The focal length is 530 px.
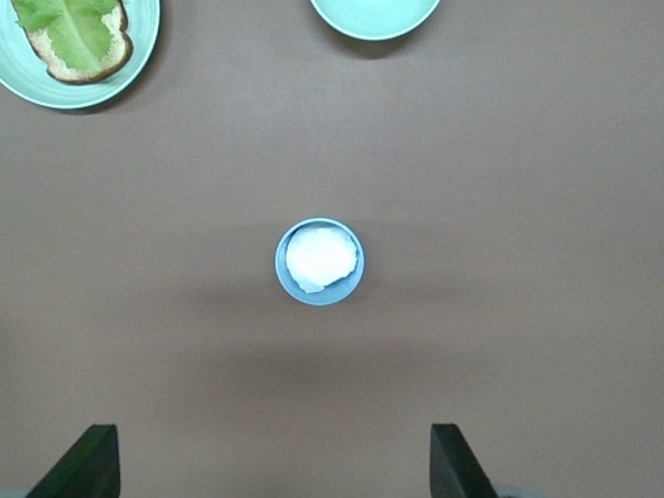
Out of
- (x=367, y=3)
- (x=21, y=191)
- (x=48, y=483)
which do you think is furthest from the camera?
(x=21, y=191)

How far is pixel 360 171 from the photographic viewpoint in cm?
55.8

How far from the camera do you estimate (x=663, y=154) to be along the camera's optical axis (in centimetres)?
55.7

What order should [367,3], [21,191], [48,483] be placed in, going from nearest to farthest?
[48,483] < [367,3] < [21,191]

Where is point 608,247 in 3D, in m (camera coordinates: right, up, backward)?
(0.295, 0.002, -0.573)

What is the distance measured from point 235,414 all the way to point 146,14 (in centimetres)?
44.2

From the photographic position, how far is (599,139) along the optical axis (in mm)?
554

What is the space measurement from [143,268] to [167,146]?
5.33 inches

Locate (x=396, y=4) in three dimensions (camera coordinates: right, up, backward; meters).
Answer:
(0.064, 0.244, -0.523)

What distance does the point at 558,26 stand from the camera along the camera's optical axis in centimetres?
53.5

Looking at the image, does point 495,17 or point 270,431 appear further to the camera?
point 270,431

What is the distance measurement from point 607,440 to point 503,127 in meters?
0.370

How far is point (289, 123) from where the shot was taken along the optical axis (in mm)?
549

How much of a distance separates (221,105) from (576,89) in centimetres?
36.6

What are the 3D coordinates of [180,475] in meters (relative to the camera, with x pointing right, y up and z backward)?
(-0.178, -0.265, -0.615)

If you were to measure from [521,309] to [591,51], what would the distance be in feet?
0.904

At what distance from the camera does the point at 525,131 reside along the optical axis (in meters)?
0.552

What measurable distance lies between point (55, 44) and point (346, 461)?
1.791 ft

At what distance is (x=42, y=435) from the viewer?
1.989ft

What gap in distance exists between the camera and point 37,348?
0.589 m

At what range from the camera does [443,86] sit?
0.544 meters
